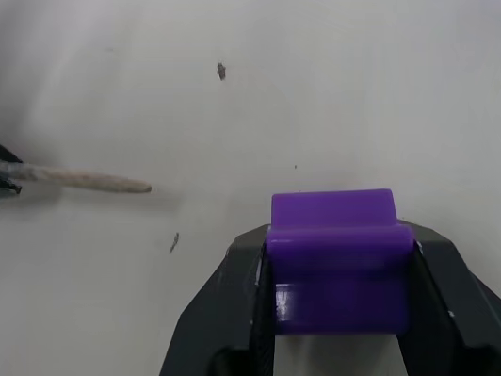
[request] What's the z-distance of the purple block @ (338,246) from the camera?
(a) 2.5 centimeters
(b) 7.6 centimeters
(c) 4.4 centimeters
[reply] b
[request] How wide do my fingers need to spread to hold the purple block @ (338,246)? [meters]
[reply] 0.028 meters
